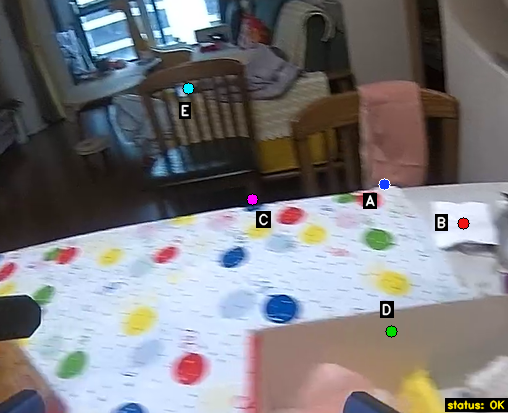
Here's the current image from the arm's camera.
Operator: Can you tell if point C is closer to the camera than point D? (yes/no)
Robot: No
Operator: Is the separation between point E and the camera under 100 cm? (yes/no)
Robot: No
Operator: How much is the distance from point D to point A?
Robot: 86.0 cm
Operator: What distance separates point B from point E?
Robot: 155.8 cm
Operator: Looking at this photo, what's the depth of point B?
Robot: 61.9 cm
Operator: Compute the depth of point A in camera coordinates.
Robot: 117.6 cm
